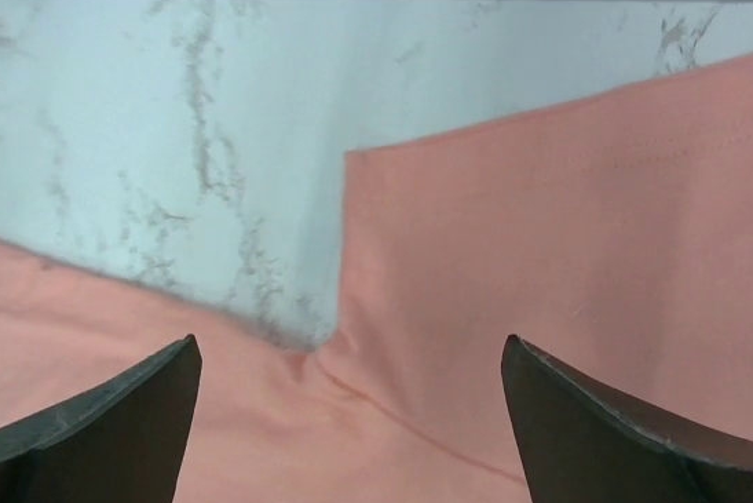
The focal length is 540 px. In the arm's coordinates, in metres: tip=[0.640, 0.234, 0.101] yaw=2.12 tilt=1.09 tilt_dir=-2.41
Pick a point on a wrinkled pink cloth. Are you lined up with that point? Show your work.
Wrinkled pink cloth: at (617, 226)
Where the gripper would land if lowered straight down: (412, 363)
Offset right in the picture: about 0.078 m
Offset up in the picture: about 0.047 m
Picture right, in the arm's axes = (cos(yaw), sin(yaw)) = (cos(2.12), sin(2.12)) = (-0.522, 0.853)
Picture up, in the arm's axes = (-sin(yaw), cos(yaw)) = (-0.853, -0.522)
Move = offset right * picture right + offset up * picture up = 0.078 * (-0.522, 0.853) + 0.047 * (-0.853, -0.522) = (-0.081, 0.042) m
Target = tip + move = (0.640, 0.234) + (-0.081, 0.042) = (0.559, 0.276) m
Length of the move = sqrt((-0.081)^2 + 0.042^2) = 0.091 m
Lined up (within 0.02 m)? 0.091 >= 0.02, so no
